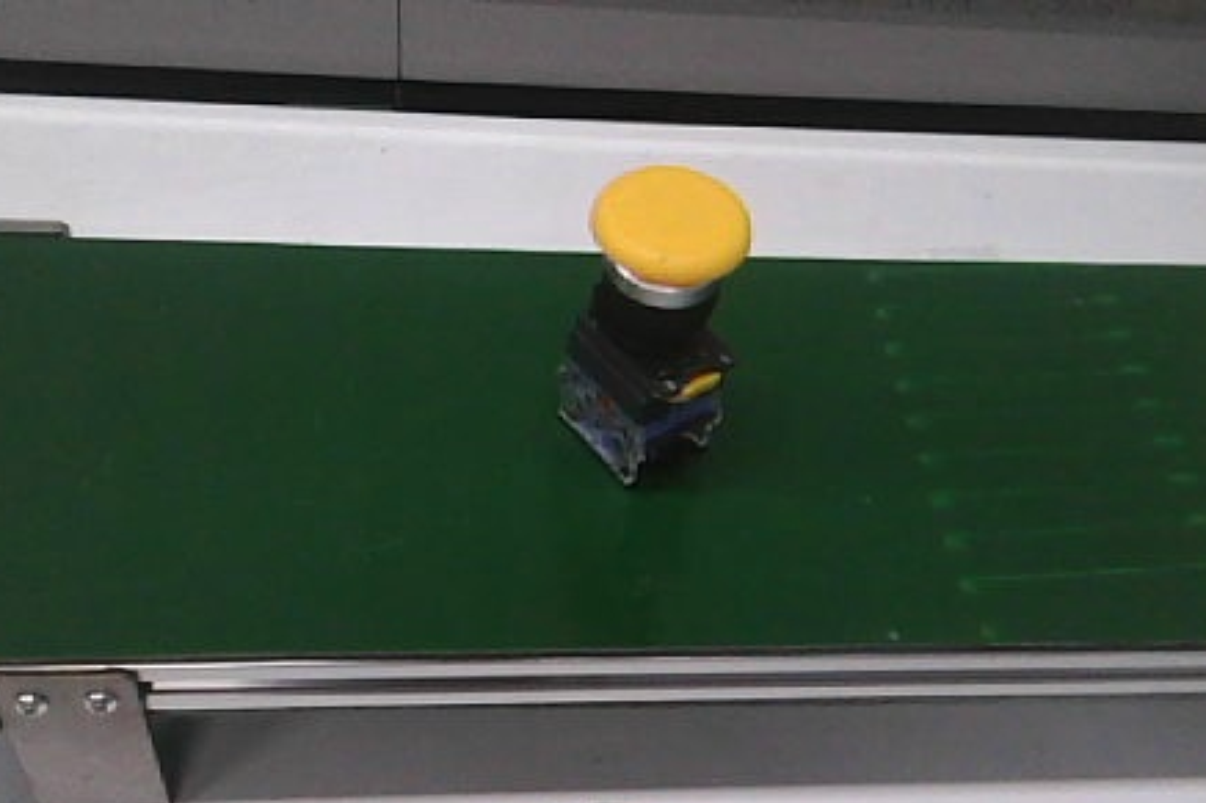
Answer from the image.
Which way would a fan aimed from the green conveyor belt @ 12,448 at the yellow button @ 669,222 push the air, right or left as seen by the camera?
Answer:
right
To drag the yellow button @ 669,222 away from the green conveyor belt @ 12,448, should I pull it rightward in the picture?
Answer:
yes
